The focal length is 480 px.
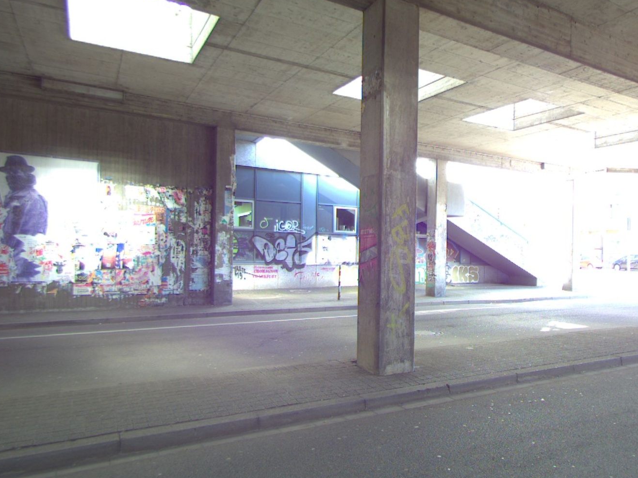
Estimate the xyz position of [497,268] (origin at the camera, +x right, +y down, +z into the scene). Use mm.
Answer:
(8356, 1343, 21551)

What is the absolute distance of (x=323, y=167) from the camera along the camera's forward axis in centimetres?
1780

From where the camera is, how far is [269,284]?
17044 mm

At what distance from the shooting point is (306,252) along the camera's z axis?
17.7m

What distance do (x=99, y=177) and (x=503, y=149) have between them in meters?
12.4

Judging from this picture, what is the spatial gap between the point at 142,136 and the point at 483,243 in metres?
13.2

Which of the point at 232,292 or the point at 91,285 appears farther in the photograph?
the point at 232,292

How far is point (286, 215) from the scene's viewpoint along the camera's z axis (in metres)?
17.4

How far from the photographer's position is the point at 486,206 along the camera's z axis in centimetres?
2130

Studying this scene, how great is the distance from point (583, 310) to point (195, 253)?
9.91m

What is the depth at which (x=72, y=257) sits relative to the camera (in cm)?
1157

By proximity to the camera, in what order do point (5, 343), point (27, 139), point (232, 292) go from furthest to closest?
point (232, 292) → point (27, 139) → point (5, 343)

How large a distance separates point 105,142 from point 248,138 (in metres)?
5.68

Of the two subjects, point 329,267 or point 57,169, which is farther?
point 329,267

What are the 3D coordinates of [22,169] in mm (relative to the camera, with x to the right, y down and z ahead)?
(-6311, -1419, 11222)

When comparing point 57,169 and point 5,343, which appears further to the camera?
point 57,169

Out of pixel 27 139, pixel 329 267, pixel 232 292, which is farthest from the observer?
pixel 329 267

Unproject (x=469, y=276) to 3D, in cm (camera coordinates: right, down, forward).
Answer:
(682, 164, 2086)

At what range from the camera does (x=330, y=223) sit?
18.0 meters

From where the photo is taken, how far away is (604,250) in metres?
49.6

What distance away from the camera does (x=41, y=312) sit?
10.7 meters

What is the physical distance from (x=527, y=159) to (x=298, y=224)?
9.00 meters

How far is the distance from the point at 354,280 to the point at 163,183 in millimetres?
8210
